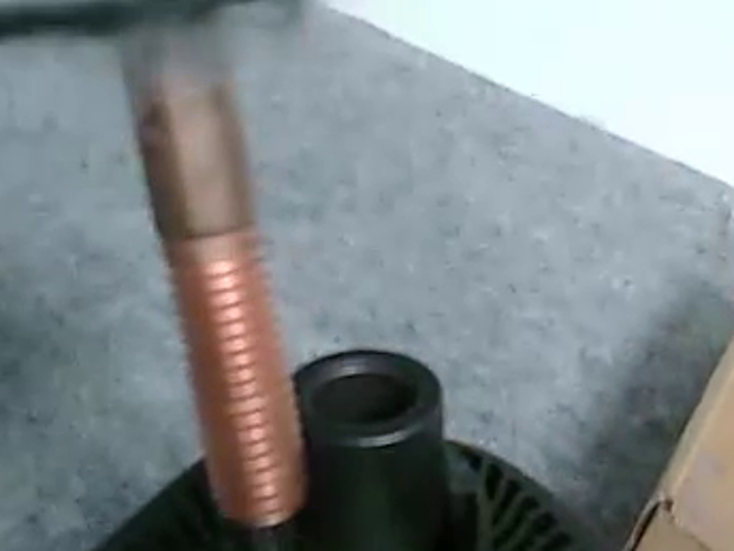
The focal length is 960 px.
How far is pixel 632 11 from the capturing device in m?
0.456

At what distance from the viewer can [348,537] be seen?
0.111 meters

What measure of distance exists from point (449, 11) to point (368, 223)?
0.184 metres

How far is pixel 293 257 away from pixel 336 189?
5.5cm

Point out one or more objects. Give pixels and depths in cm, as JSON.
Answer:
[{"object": "upright black sleeve", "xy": [363, 470], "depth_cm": 10.7}]

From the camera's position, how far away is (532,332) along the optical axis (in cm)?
34.5

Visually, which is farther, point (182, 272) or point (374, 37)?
point (374, 37)

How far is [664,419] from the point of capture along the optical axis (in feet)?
1.045

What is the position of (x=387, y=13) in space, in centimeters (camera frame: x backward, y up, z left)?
(-53.8, 14.7, -1.1)

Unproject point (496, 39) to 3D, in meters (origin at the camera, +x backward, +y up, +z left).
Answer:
(-0.505, 0.125, -0.068)

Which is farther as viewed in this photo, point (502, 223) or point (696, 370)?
point (502, 223)

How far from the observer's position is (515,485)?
115 mm

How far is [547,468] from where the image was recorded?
291mm

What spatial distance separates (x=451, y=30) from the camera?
51.8cm

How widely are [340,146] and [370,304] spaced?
11.2 centimetres

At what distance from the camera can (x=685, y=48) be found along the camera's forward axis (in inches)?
17.68

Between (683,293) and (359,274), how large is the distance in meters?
0.134

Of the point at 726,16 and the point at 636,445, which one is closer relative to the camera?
the point at 636,445
